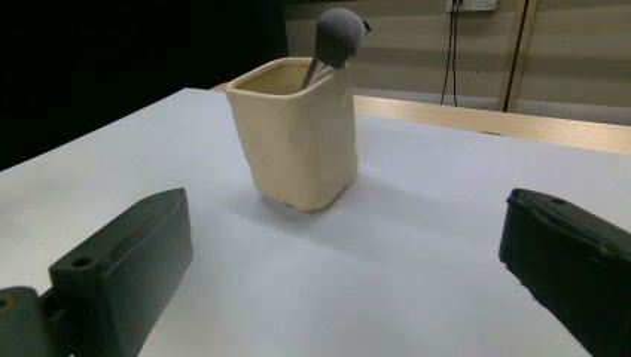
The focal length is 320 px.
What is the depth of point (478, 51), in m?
1.27
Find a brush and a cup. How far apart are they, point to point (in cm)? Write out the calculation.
Brush: at (332, 39), depth ~ 22.6 cm
Cup: at (295, 133), depth ~ 22.9 cm
Difference across the image ~ 7.0 cm
Depth difference = 22.9 - 22.6 = 0.3 cm
Distance = sqrt(difference across the image**2 + depth difference**2) = sqrt(7.0**2 + 0.3**2) = 7.0 cm
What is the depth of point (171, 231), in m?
0.08
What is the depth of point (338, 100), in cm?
24.5
